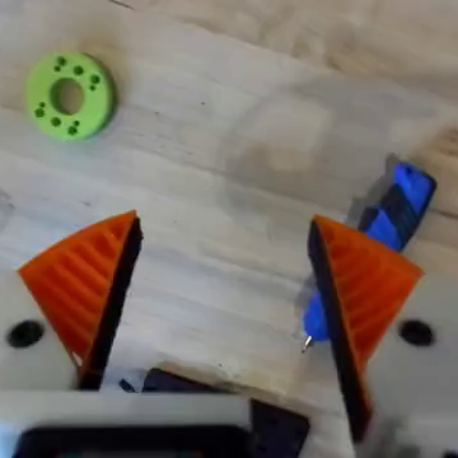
* **the green disc breadth:** 9 centimetres.
* **depth at the green disc:** 47 centimetres.
